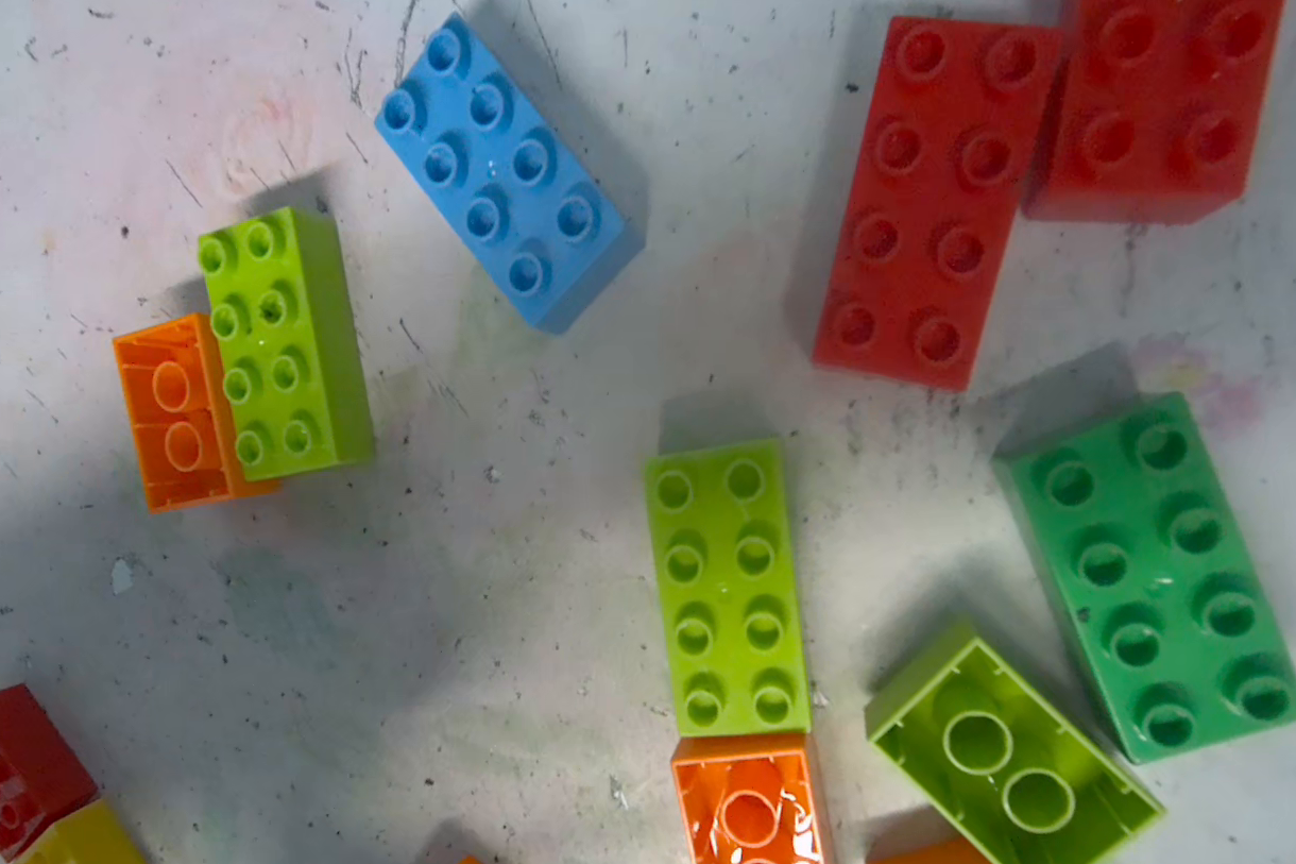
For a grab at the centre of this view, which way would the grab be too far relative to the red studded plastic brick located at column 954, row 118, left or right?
left

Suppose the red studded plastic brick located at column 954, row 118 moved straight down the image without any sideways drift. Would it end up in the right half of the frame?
yes

